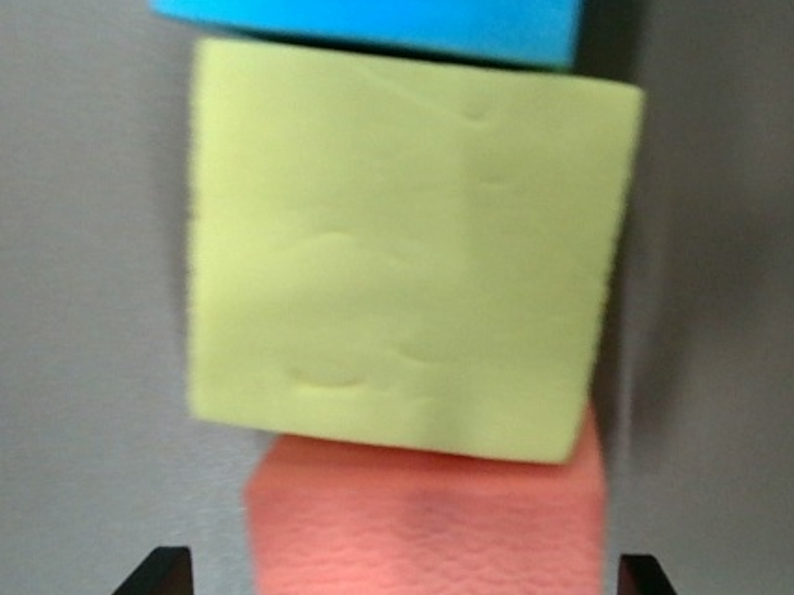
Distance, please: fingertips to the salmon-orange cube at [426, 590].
5.2 cm
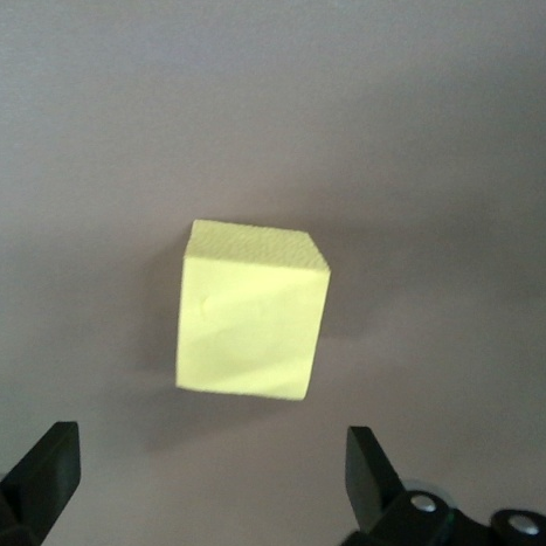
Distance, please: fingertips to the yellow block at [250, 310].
5.5 cm
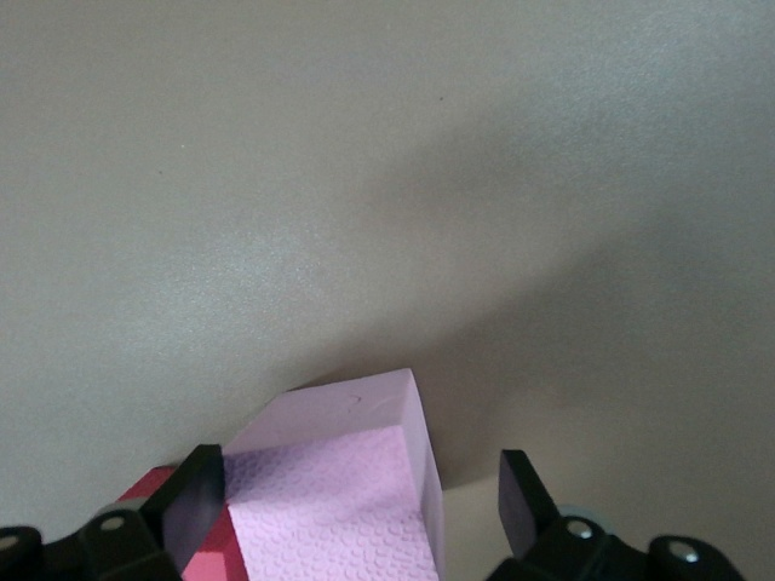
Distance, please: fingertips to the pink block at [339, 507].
2.1 cm
